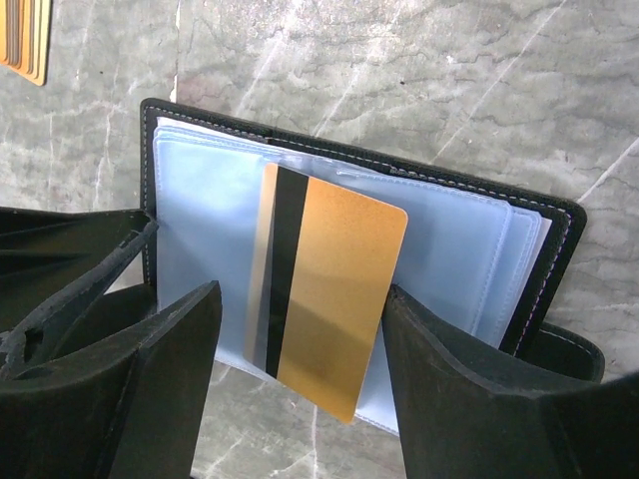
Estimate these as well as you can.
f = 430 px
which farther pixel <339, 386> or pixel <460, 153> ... pixel <339, 386>
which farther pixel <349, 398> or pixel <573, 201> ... pixel <349, 398>
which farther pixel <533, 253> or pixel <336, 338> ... pixel <336, 338>
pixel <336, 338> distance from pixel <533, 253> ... 68 millimeters
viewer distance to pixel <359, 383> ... 149 millimeters
